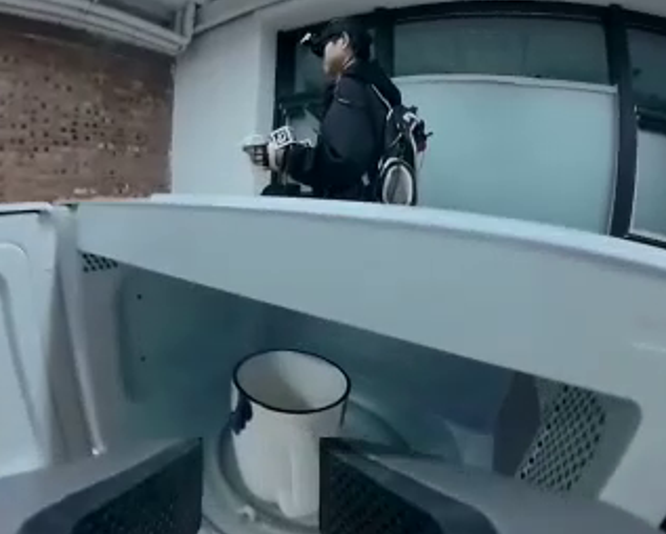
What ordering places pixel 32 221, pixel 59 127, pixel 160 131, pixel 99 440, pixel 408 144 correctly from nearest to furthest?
pixel 32 221 → pixel 99 440 → pixel 408 144 → pixel 59 127 → pixel 160 131

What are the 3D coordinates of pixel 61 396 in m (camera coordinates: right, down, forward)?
(-0.218, 0.108, 0.188)

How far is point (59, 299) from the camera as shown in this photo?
181 millimetres

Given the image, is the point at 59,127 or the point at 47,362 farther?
the point at 59,127

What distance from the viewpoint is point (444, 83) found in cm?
219.4

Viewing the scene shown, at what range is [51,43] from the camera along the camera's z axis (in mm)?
1587

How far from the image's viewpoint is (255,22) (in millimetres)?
2296

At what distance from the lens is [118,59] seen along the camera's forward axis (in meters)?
2.154

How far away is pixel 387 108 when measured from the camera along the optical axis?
3.547 ft

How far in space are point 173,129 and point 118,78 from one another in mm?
749

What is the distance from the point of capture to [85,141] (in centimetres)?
206.5

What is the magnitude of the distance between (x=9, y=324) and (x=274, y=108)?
2890 mm

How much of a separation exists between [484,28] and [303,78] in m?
1.524

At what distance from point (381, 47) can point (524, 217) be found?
5.423ft

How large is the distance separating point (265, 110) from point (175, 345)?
2.717m

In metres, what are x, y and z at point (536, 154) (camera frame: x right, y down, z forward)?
(1.408, -0.756, 2.041)

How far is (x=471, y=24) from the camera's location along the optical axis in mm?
2077

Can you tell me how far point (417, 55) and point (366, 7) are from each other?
0.539 meters

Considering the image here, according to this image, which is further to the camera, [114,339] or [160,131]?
[160,131]

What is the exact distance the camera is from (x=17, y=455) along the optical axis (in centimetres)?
15.6

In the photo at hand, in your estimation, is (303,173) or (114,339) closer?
(114,339)

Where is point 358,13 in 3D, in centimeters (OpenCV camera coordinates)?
(29.3, -202.9, 225.0)

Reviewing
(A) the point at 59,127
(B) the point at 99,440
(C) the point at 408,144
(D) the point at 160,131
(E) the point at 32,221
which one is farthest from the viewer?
(D) the point at 160,131
